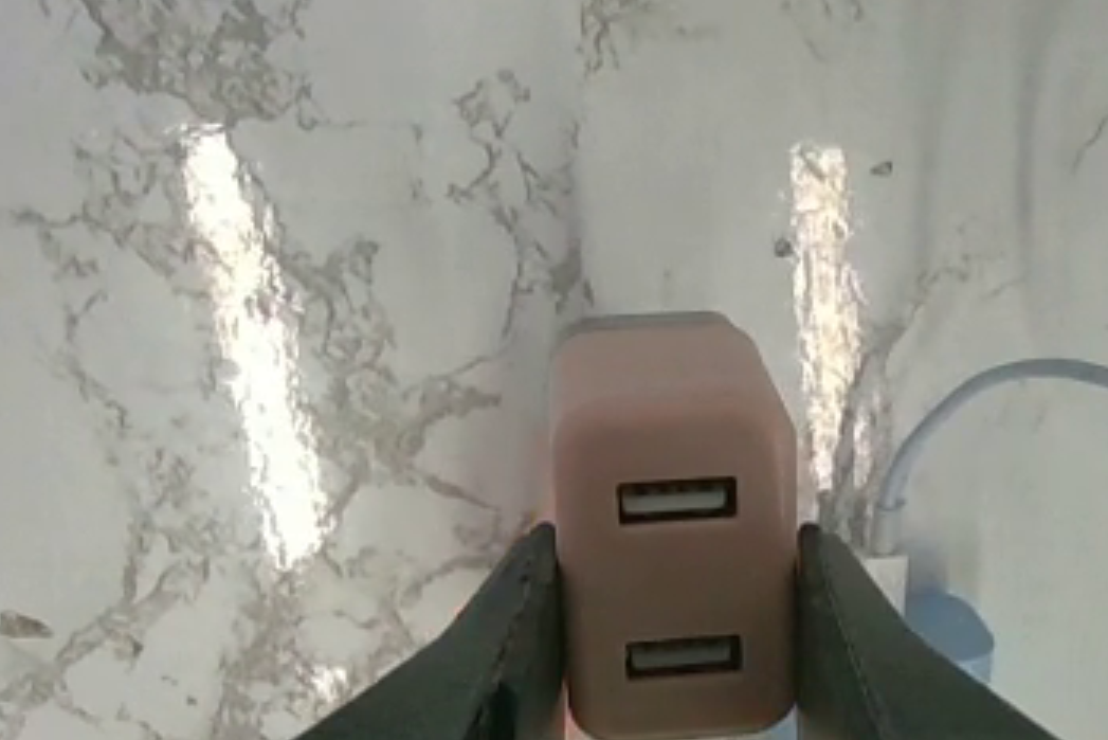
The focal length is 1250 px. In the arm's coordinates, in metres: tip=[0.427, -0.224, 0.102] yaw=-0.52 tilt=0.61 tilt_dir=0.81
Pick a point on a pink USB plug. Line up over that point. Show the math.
Pink USB plug: pixel (671, 436)
Going straight down, the gripper lands at: (686, 564)
Error right in the picture: about -0.004 m
Error up in the picture: about 0.022 m
Picture right, in the arm's axes = (cos(yaw), sin(yaw)) = (cos(-0.52), sin(-0.52)) = (0.868, -0.497)
Picture up, in the arm's axes = (-sin(yaw), cos(yaw)) = (0.497, 0.868)
Move = error right * picture right + error up * picture up = -0.004 * (0.868, -0.497) + 0.022 * (0.497, 0.868) = (0.007, 0.021) m
Goal = tip + move = (0.427, -0.224) + (0.007, 0.021) = (0.434, -0.203) m
Distance to move = sqrt(0.007^2 + 0.021^2) = 0.022 m
Lined up to begin with (within 0.02 m)? 0.022 >= 0.02, so no
